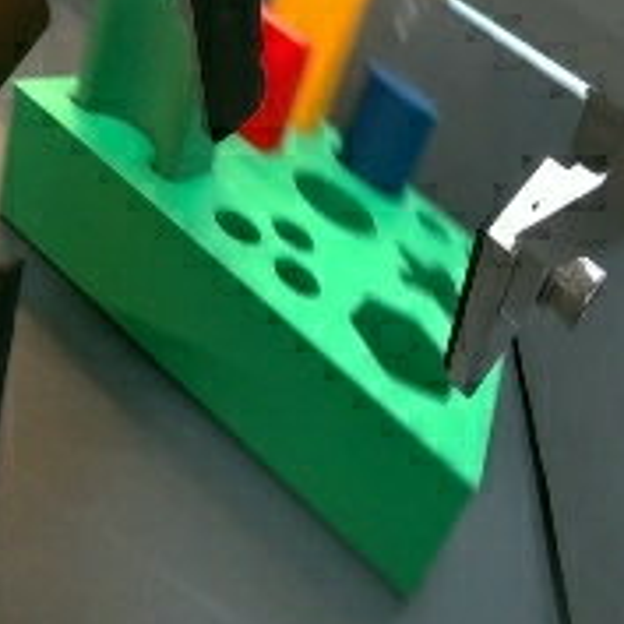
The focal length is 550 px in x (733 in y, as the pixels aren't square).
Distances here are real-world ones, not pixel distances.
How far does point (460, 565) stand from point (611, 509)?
92 millimetres

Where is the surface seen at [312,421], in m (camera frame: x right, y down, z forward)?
(0.000, 0.032, 0.216)

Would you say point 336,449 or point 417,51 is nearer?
point 336,449

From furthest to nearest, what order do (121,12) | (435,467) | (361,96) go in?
(361,96), (121,12), (435,467)

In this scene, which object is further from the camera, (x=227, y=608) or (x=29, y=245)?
(x=29, y=245)

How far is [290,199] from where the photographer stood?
0.291 m

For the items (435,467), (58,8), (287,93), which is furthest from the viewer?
(58,8)

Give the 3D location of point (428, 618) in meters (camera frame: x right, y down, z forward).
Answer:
(0.046, 0.091, 0.216)

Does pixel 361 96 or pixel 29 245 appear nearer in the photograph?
pixel 29 245

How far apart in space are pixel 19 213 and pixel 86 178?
1.76 inches

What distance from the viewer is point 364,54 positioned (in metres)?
0.503

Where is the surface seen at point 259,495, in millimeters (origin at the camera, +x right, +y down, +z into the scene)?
(-21, 55, 218)

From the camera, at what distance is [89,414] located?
0.677 ft

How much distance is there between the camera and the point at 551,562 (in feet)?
0.908

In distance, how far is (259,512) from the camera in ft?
0.696

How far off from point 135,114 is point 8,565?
0.161 metres

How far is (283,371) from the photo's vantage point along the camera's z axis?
0.216 m

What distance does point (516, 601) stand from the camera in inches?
9.66

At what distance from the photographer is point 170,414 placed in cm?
22.5

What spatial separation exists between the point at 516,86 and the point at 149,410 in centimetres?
40.8

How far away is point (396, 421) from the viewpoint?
20.2cm

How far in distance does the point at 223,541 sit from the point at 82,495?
49 millimetres

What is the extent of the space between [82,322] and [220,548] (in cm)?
9.9
